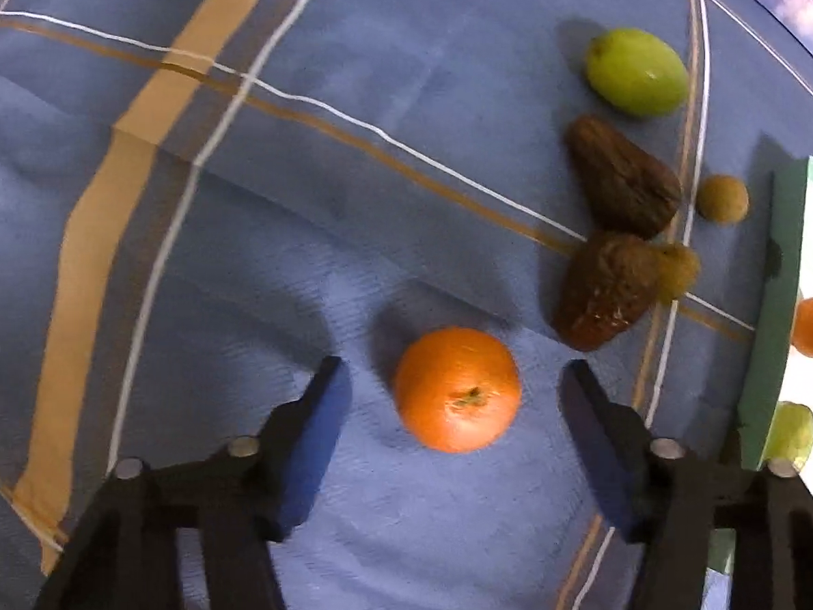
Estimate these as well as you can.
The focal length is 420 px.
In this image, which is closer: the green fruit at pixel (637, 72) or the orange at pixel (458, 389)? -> The orange is in front.
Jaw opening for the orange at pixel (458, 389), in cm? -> That'd be about 3.7 cm.
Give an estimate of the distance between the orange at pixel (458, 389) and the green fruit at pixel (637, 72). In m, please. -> It's about 0.140 m.
